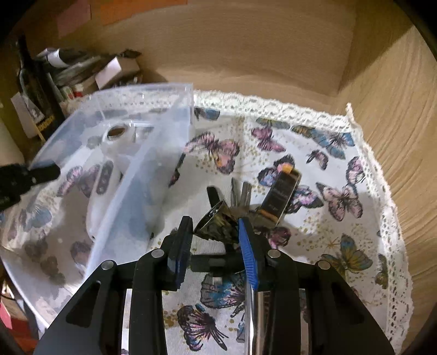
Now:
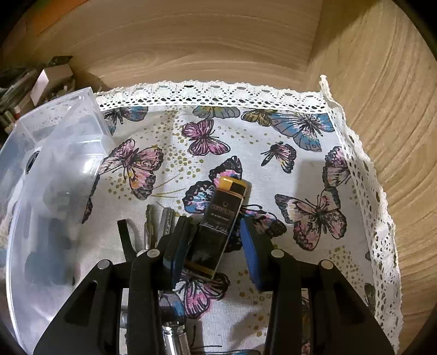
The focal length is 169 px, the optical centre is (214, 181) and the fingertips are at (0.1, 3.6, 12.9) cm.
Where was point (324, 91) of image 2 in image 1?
[349, 115]
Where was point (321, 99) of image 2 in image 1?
[346, 121]
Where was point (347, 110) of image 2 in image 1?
[365, 129]
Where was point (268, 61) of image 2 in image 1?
[308, 87]
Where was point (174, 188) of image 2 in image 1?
[250, 169]
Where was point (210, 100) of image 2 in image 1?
[268, 114]
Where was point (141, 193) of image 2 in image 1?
[225, 170]
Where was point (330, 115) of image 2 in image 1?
[352, 134]
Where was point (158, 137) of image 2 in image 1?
[233, 134]
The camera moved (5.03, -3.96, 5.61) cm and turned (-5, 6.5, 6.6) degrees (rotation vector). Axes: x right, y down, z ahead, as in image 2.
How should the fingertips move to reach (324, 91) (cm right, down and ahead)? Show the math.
Match in image 1: (349, 115)
Lens distortion: too large to triangulate
Depth ~ 14.9 cm
Right of the camera ~ 13.2 cm
Down from the camera ~ -10.8 cm
Offset = (right, down, depth) - fingertips = (13.2, -10.8, 14.9) - (0.1, 3.6, 12.9) = (13.1, -14.4, 2.0) cm
Would closing now pinch that exact spot? no
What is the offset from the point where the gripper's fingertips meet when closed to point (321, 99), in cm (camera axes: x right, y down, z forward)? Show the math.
Match in image 1: (346, 121)
Lens distortion: too large to triangulate
Depth ~ 17.1 cm
Right of the camera ~ 14.1 cm
Down from the camera ~ -10.8 cm
Offset = (right, down, depth) - fingertips = (14.1, -10.8, 17.1) - (0.1, 3.6, 12.9) = (14.0, -14.4, 4.2) cm
Would closing now pinch that exact spot? no
